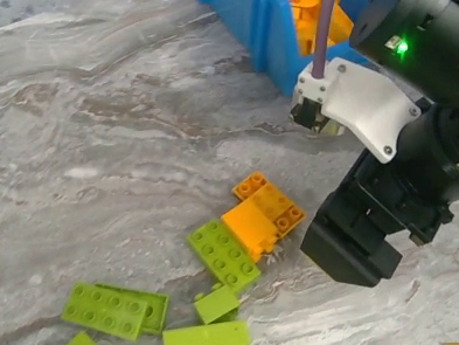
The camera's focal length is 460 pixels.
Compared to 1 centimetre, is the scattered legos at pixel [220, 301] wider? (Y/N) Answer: Y.
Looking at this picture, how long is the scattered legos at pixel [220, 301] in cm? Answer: 3 centimetres.
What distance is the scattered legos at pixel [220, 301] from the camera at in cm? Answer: 36 centimetres.
